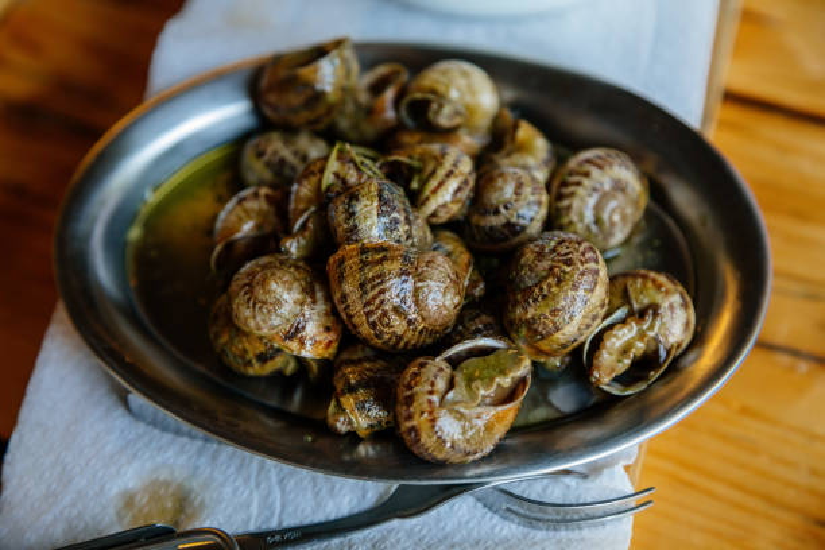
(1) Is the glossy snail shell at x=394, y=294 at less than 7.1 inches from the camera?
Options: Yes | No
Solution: No
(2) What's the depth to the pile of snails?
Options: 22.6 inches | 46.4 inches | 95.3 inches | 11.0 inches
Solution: 11.0 inches
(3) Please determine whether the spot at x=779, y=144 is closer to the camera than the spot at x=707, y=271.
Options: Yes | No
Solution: No
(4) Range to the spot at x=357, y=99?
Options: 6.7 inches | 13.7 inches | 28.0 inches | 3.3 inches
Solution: 13.7 inches
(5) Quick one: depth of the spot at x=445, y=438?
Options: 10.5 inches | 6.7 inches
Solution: 10.5 inches
